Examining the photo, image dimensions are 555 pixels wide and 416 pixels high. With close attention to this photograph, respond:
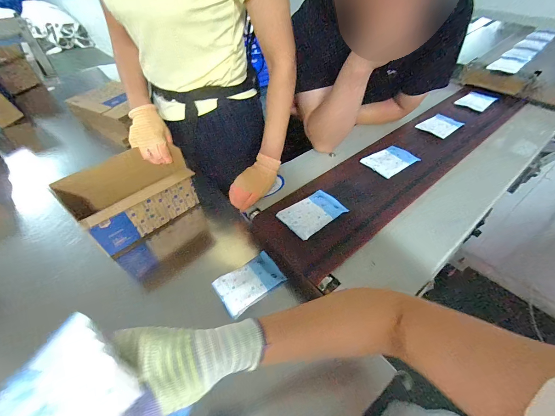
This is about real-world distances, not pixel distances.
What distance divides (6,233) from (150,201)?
0.752 meters

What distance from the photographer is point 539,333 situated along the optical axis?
104.2cm

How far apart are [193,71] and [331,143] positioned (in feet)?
1.172

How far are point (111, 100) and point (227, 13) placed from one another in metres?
0.756

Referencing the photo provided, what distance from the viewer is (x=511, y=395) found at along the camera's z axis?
20.3cm

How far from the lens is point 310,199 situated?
57.8cm

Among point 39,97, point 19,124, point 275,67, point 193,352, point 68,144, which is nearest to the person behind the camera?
point 193,352

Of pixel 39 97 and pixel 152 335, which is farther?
pixel 39 97

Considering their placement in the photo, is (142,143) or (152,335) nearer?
(152,335)

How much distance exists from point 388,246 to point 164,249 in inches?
20.86

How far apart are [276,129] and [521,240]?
53.10 inches

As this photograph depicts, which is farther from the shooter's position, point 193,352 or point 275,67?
point 275,67

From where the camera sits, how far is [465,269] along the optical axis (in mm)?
1255

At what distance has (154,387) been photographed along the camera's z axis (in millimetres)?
204

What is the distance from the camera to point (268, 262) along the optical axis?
1.863 ft

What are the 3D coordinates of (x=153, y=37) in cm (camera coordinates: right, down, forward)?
(-23.8, -32.7, 50.3)

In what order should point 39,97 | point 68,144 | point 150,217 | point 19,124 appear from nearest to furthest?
point 150,217 < point 68,144 < point 19,124 < point 39,97

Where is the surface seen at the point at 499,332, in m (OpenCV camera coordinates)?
(0.199, 0.111, 0.235)

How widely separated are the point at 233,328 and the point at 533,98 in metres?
1.139

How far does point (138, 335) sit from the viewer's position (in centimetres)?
22.4

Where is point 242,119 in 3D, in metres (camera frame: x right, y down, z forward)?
(-0.088, -0.223, 0.658)

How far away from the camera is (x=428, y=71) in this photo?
0.658 meters

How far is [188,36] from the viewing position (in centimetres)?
50.5
